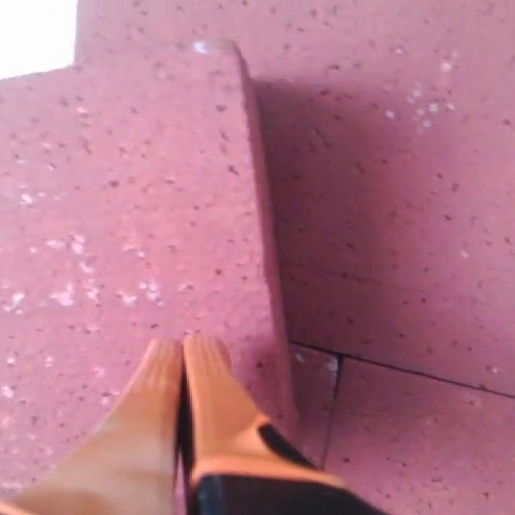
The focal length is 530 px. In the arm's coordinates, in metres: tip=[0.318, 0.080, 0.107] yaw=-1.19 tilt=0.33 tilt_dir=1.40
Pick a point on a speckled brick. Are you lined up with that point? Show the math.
Speckled brick: pixel (422, 444)
Going straight down, the gripper lands at: (213, 331)
Offset right in the picture ≈ 0.064 m
Offset up in the picture ≈ -0.049 m
Picture right, in the arm's axes = (cos(yaw), sin(yaw)) = (cos(-1.19), sin(-1.19)) = (0.372, -0.928)
Picture up, in the arm's axes = (-sin(yaw), cos(yaw)) = (0.928, 0.372)
Move = offset right × picture right + offset up × picture up = 0.064 × (0.372, -0.928) + (-0.049) × (0.928, 0.372) = (-0.022, -0.078) m
New position = tip + move = (0.318, 0.080) + (-0.022, -0.078) = (0.296, 0.002) m
Length of the move = √((-0.022)² + (-0.078)²) = 0.081 m
Lined up (within 0.02 m)? 0.081 ≥ 0.02, so no
